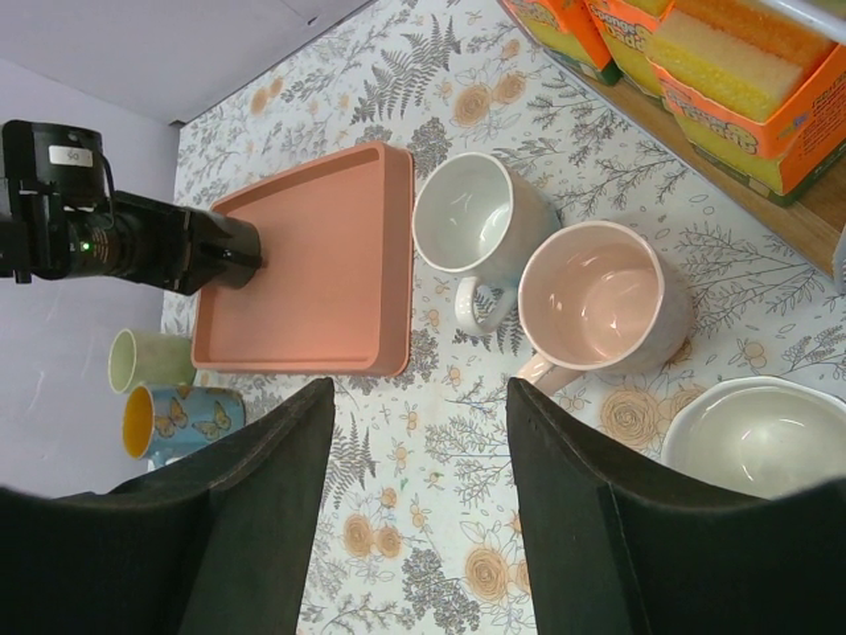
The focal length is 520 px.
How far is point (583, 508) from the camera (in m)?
0.076
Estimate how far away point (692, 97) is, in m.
0.250
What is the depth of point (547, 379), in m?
0.328
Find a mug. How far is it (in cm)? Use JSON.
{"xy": [606, 307], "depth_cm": 38.0}
